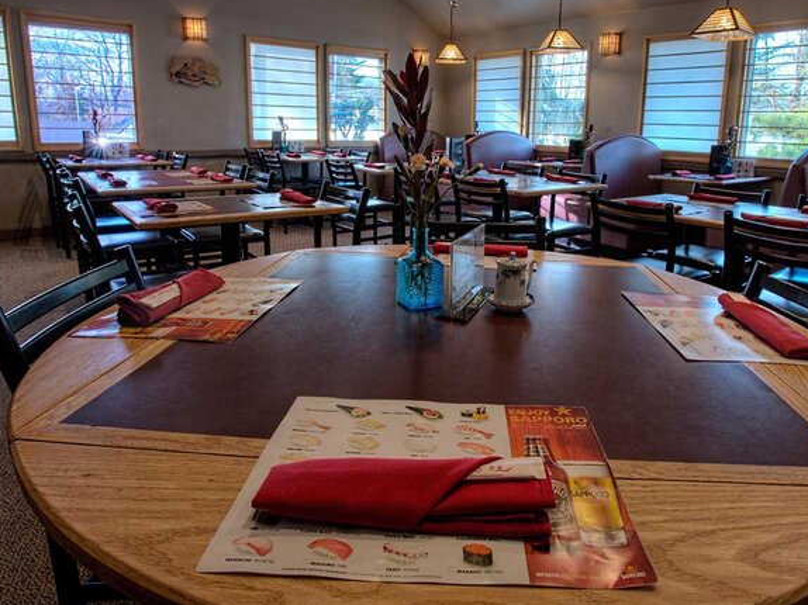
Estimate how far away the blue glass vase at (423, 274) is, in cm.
133.0
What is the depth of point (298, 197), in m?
3.178
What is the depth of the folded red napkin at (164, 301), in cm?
127.7
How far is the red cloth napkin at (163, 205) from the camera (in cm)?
282.0
